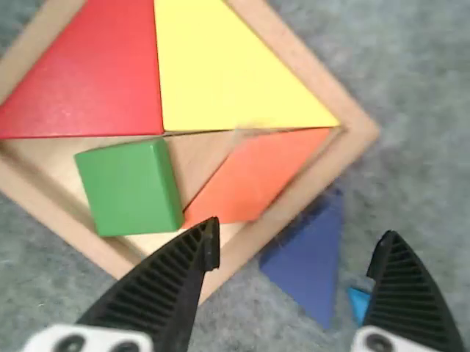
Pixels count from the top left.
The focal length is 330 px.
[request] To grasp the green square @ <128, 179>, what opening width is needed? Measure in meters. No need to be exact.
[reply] 0.03 m.
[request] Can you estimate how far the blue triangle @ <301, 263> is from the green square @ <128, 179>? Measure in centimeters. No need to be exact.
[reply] 8 cm.
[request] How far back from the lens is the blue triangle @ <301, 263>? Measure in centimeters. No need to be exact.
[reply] 15 cm.
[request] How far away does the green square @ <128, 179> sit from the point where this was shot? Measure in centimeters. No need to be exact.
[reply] 13 cm.
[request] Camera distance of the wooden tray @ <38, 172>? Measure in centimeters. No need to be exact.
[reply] 14 cm.
